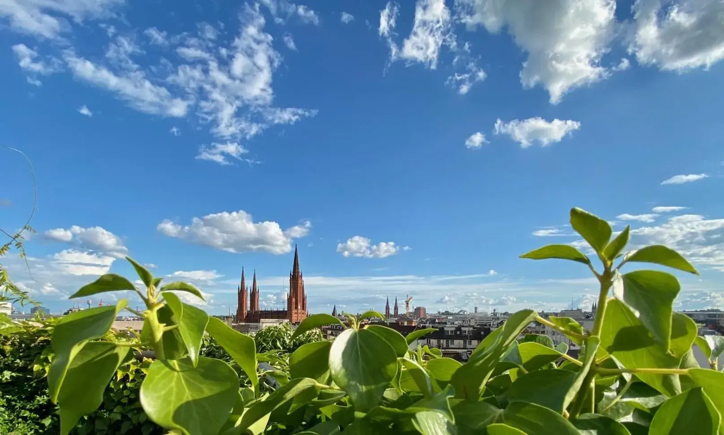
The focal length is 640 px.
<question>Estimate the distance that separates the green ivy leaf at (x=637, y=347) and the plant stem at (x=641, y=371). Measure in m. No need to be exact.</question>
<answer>0.02 m</answer>
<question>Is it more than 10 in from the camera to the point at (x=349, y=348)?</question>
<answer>Yes</answer>
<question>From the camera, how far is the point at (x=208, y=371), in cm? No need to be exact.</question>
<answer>54 cm</answer>
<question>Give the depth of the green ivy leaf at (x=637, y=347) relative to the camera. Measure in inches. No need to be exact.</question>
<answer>21 in</answer>
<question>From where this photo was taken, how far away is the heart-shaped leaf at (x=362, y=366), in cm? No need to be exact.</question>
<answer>56 cm</answer>
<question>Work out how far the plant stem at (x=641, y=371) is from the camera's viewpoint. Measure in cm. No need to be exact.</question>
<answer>54 cm</answer>
